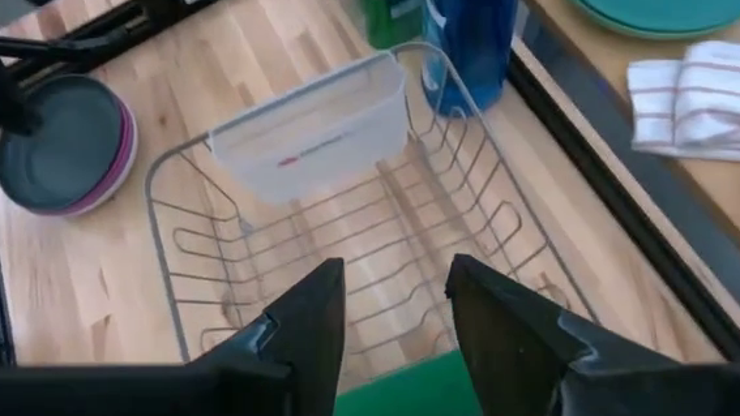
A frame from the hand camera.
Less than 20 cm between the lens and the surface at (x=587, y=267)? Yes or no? no
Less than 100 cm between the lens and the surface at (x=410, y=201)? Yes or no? yes
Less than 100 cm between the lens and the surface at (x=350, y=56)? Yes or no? yes
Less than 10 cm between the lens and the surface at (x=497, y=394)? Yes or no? yes
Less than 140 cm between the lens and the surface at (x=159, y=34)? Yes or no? yes
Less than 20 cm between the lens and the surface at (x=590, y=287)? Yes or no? no
